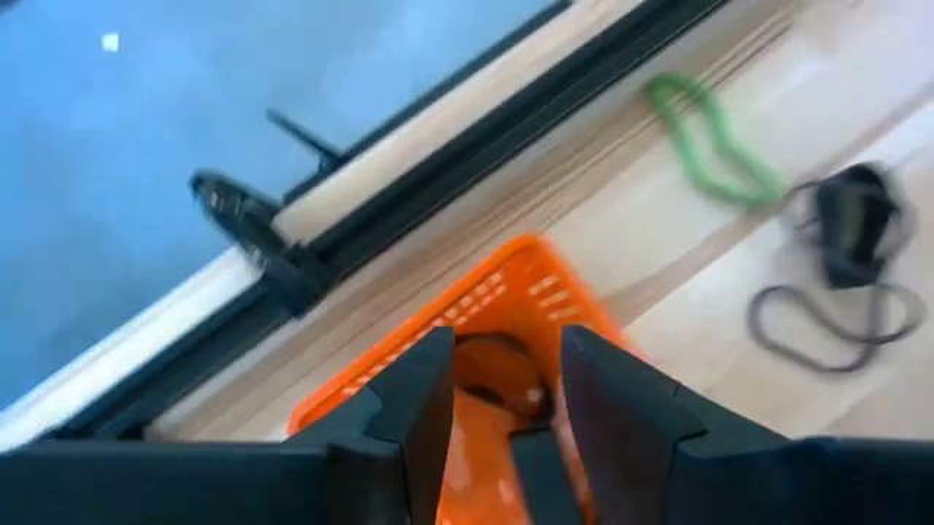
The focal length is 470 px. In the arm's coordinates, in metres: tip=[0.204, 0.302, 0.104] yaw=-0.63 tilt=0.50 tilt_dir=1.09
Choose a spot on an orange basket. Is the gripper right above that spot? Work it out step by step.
Orange basket: pixel (520, 296)
Going straight down, the gripper lands at: (513, 341)
Gap right in the image ≈ 0.004 m
Gap up in the image ≈ 0.020 m
Image right, in the arm's axes = (cos(yaw), sin(yaw)) = (cos(-0.63), sin(-0.63)) = (0.808, -0.589)
Image up, in the arm's axes = (-sin(yaw), cos(yaw)) = (0.589, 0.808)
Move = gap right × image right + gap up × image up = 0.004 × (0.808, -0.589) + 0.020 × (0.589, 0.808) = (0.015, 0.014) m
New position = tip + move = (0.204, 0.302) + (0.015, 0.014) = (0.219, 0.316) m
Distance to move = √(0.015² + 0.014²) = 0.021 m
Lined up (within 0.02 m)? 0.021 ≥ 0.02, so no
